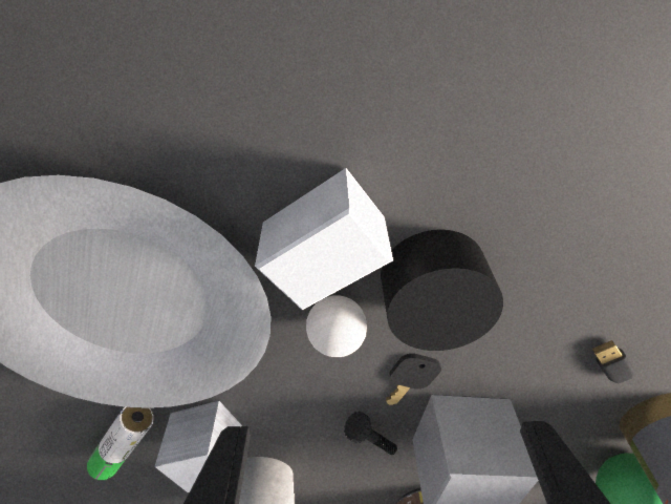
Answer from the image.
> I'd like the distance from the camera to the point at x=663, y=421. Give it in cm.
Looks like 28.9 cm.
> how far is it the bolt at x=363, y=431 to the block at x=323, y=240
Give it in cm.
The distance is about 16.8 cm.
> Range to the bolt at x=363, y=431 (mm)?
The depth is 289 mm.
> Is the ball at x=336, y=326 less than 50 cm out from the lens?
yes
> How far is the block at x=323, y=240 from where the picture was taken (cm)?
About 17.2 cm.
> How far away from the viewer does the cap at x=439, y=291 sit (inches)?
Around 7.8 in.
